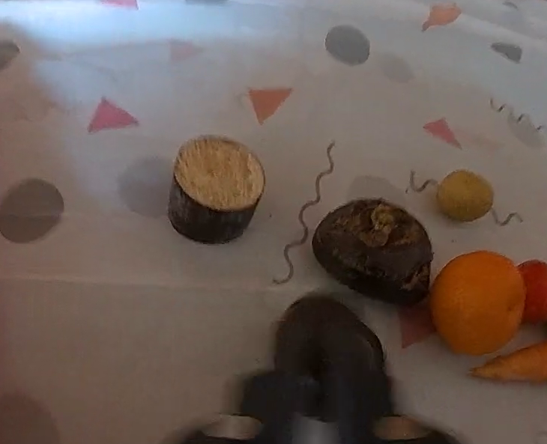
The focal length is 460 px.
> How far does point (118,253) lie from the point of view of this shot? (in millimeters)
It's about 169 millimeters away.
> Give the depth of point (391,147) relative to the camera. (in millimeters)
About 238 millimeters.
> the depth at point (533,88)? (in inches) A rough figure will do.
Roughly 12 inches from the viewpoint.
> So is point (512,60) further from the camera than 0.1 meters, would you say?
yep
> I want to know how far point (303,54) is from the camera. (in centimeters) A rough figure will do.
Looks like 27 centimeters.
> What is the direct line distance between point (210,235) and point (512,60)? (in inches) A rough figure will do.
About 11 inches apart.
